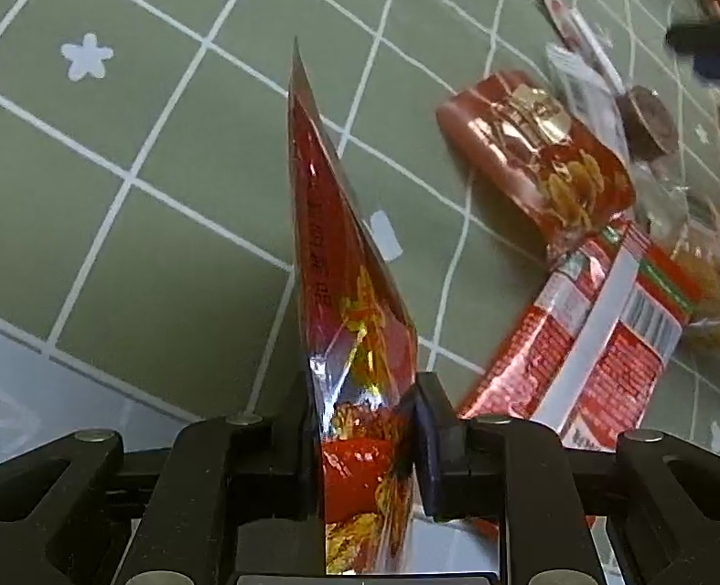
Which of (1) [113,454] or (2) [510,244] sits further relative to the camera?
(2) [510,244]

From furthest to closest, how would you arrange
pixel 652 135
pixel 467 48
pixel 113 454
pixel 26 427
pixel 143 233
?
pixel 652 135 → pixel 467 48 → pixel 143 233 → pixel 26 427 → pixel 113 454

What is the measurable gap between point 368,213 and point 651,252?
0.415 ft

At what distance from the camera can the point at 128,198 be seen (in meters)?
0.160

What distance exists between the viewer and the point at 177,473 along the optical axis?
85mm

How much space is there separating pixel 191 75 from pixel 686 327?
0.755 ft

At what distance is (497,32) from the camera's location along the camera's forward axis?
0.274 m

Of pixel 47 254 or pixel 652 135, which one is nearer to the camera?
pixel 47 254

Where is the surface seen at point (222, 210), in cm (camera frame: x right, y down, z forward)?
(-3.6, -2.1, 17.5)

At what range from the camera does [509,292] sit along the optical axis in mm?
229

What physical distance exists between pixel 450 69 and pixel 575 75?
0.300 feet

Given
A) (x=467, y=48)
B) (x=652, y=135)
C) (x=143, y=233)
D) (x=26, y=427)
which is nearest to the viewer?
(x=26, y=427)

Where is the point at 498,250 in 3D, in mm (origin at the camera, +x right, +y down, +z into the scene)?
(47, -14, 232)

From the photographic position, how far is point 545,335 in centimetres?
22.1

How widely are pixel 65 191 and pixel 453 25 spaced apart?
172mm

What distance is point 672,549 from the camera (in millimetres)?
69

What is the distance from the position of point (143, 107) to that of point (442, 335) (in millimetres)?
109

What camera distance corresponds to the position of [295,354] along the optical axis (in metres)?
0.177

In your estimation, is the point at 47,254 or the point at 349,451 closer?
the point at 349,451

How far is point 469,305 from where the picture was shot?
0.217 metres

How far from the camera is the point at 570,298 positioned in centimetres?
23.1

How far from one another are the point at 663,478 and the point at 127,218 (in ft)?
0.427

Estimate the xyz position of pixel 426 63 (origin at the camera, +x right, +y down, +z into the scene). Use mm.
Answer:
(25, -83, 240)
